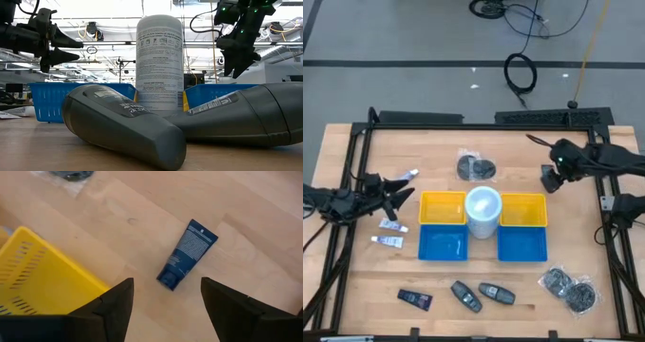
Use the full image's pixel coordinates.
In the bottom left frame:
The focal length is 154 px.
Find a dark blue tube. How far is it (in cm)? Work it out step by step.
Pixel: (186, 252)
Edge pixels: (164, 285), (205, 228)
Apparent size = sqrt((205 - 164)^2 + (285 - 228)^2) = 70 px
Actual size ≈ 9.7 cm
Depth = focal length * actual size / apparent size = 154 * 9.7 / 70 = 21.3 cm
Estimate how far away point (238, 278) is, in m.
0.210
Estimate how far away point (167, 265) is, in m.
0.206
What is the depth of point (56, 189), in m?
0.240
